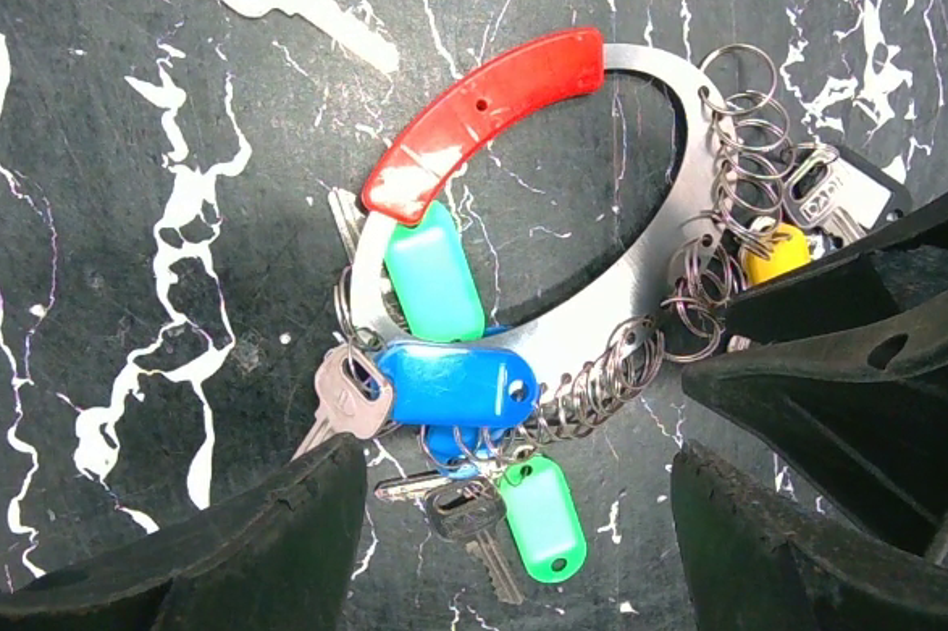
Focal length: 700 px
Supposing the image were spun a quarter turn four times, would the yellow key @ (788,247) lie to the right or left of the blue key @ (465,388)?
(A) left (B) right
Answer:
B
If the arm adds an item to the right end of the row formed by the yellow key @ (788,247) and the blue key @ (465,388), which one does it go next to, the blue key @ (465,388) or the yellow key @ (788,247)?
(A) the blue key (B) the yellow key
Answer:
B
